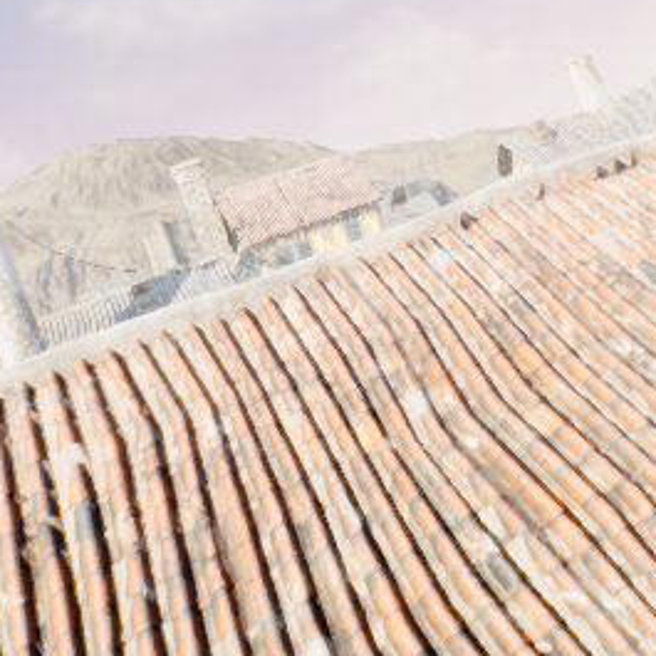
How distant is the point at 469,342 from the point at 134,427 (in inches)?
84.2

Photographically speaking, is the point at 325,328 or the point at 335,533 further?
the point at 325,328

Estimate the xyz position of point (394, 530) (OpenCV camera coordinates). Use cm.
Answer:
(35, 100, 425)

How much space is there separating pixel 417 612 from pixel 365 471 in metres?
0.79

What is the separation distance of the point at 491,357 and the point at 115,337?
2.49 m

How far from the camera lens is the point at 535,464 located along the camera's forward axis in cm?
447

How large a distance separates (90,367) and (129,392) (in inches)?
16.5

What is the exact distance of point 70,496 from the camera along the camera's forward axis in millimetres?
4636

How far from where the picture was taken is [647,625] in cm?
377

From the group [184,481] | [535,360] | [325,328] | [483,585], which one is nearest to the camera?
[483,585]

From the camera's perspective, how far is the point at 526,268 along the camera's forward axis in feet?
18.3

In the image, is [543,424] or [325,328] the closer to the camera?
[543,424]

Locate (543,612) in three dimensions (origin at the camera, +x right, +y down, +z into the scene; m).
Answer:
(0.99, 1.27, 3.85)

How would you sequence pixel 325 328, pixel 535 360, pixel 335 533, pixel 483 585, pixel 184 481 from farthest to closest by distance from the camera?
pixel 325 328
pixel 535 360
pixel 184 481
pixel 335 533
pixel 483 585

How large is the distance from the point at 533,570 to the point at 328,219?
31.8 m

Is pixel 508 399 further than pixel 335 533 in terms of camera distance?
Yes

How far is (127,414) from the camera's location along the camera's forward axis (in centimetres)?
502

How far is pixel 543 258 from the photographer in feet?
18.4

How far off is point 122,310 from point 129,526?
21128mm

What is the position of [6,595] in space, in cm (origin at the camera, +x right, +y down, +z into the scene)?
(-159, 129, 426)

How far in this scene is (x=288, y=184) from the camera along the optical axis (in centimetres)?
3695

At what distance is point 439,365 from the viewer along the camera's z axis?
197 inches

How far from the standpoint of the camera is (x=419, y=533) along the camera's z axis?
4265 millimetres
